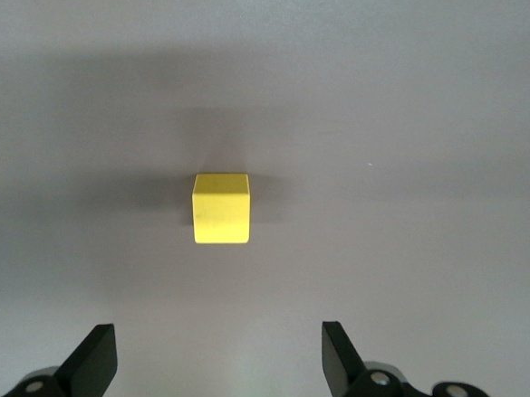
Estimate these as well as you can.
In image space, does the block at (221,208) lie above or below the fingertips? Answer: Above.
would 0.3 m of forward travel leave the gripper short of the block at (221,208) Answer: No.
